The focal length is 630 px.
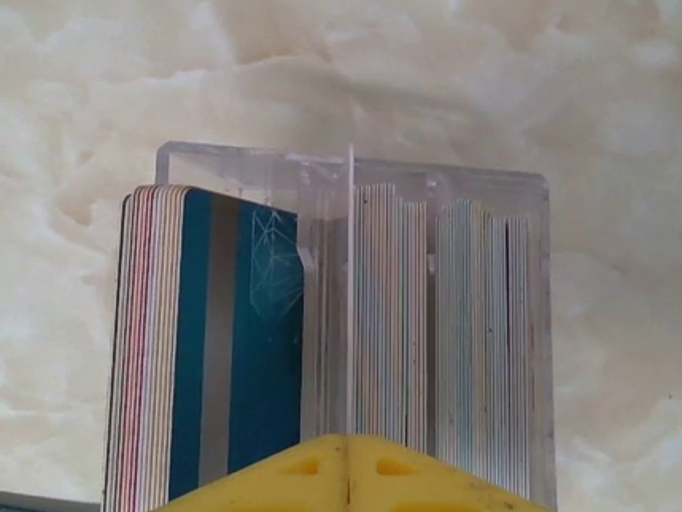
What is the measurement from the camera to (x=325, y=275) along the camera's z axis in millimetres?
154

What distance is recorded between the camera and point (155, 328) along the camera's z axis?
0.424ft

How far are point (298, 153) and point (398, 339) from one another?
0.08 metres

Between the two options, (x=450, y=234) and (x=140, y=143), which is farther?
(x=140, y=143)

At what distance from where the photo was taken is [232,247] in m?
0.14

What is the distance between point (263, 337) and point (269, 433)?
0.02m

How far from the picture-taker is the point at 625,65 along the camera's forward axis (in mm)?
223

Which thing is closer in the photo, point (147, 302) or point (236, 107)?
point (147, 302)

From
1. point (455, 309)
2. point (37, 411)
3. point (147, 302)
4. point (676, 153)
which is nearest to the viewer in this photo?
point (147, 302)

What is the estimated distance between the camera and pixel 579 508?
205 mm

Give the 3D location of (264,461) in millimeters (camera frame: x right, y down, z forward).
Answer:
(-10, 27, 82)

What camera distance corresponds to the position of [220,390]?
5.31 inches

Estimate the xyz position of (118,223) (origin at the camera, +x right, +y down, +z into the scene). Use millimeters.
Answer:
(-72, -11, 204)

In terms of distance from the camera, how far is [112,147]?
0.676 ft

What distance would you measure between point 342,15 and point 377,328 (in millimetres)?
124

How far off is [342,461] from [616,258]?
0.543 feet

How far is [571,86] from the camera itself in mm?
220
